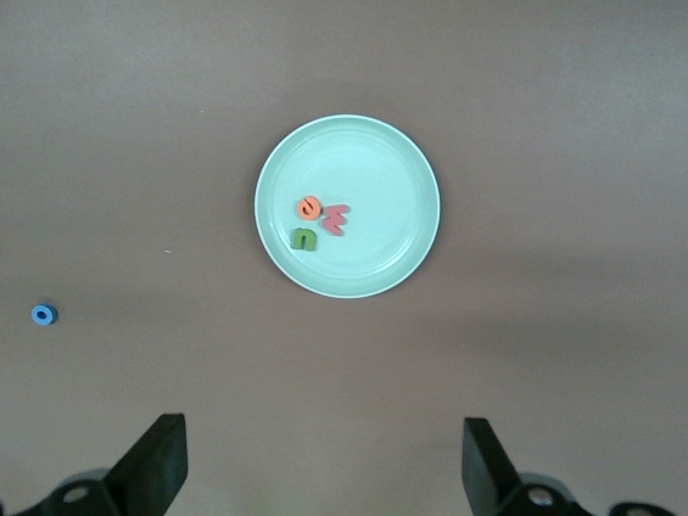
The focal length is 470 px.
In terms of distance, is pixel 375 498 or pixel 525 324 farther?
pixel 375 498

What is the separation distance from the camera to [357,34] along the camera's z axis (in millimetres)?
486

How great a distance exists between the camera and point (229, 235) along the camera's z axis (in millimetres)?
544

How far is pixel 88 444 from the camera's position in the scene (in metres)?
0.618

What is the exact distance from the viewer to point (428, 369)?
1.883ft

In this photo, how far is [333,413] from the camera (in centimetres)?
59.4

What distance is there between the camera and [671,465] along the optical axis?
1.942 feet

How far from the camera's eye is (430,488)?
0.615 m

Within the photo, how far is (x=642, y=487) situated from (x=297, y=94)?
65.7cm

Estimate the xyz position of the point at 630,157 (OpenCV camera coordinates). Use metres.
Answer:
(0.315, -0.111, 0.504)

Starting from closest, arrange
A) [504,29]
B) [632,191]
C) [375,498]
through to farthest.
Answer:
[504,29] < [632,191] < [375,498]

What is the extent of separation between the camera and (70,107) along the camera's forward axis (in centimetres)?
51.5

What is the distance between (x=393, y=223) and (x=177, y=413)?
1.195 ft

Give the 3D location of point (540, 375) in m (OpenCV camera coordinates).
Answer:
(0.241, 0.145, 0.569)

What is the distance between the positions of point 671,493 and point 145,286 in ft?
2.367

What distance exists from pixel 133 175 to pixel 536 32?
46.0 centimetres

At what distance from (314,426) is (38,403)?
0.352m

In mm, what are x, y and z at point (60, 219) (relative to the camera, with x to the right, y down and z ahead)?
(-324, -44, 546)

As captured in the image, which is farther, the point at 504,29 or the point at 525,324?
the point at 525,324

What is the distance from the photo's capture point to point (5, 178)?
0.537 metres

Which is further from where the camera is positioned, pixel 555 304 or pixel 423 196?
pixel 555 304

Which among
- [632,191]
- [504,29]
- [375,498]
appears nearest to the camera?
[504,29]

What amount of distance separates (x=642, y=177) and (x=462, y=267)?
8.74 inches
